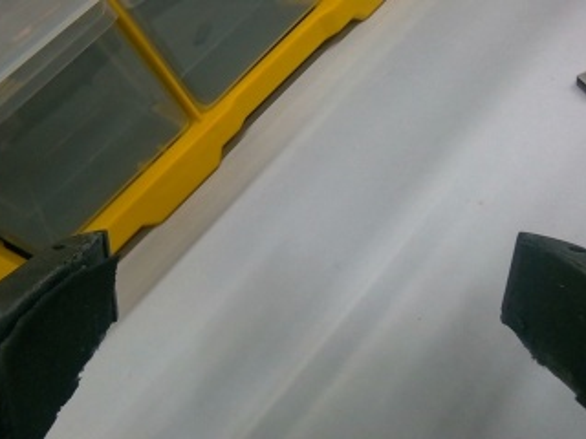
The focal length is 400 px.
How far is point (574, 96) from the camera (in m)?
0.162
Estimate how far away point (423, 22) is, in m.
0.236
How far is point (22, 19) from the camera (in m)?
0.166
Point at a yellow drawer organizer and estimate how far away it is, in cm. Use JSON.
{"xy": [204, 81], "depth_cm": 22.6}
